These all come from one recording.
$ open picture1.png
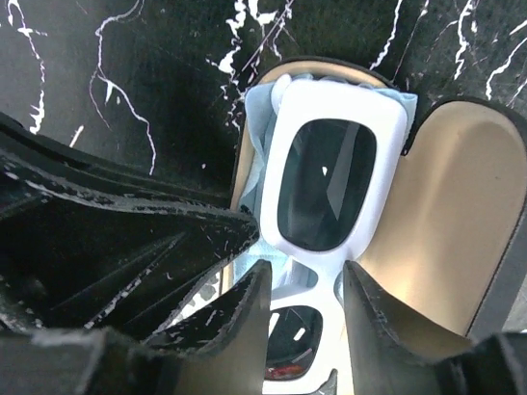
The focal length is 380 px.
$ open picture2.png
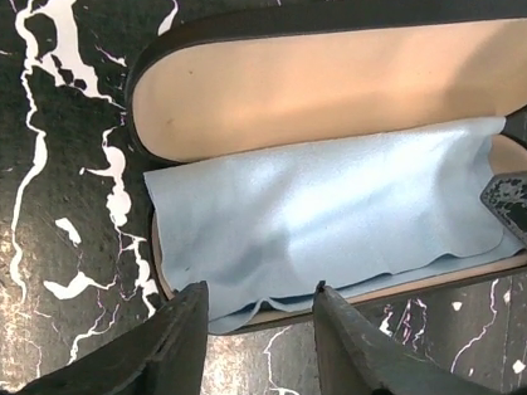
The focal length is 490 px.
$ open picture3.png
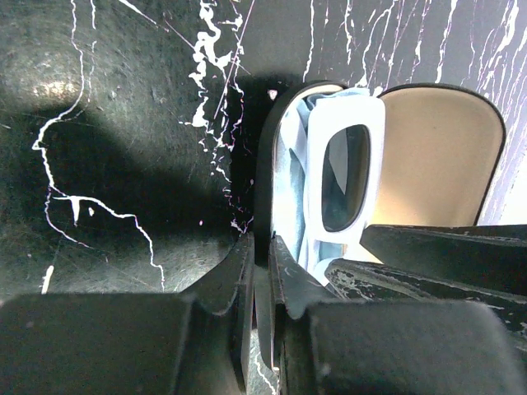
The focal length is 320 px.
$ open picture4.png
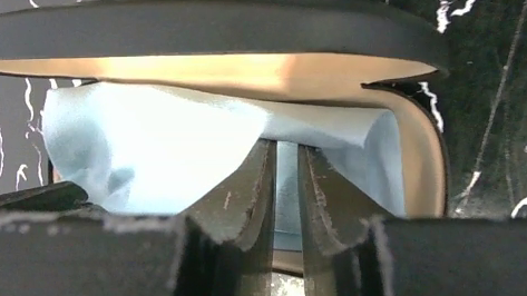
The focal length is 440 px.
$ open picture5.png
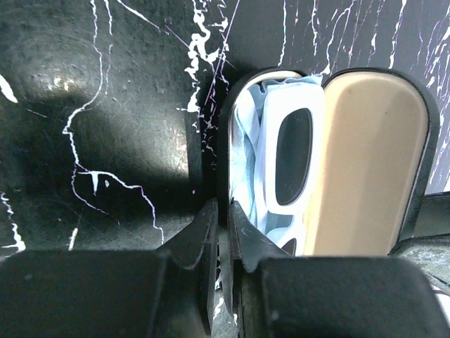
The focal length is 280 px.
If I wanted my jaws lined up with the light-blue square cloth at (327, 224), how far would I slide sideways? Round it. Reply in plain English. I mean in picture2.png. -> 2 cm to the right, more or less.
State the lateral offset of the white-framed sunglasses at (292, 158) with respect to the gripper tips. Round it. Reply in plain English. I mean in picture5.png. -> For the white-framed sunglasses at (292, 158): 4 cm to the right.
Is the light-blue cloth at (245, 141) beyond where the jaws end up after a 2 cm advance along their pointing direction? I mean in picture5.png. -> No.
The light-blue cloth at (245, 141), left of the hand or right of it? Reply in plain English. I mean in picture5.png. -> I'm going with right.
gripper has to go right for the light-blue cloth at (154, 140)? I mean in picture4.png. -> No.
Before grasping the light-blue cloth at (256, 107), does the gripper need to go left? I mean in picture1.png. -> Yes.
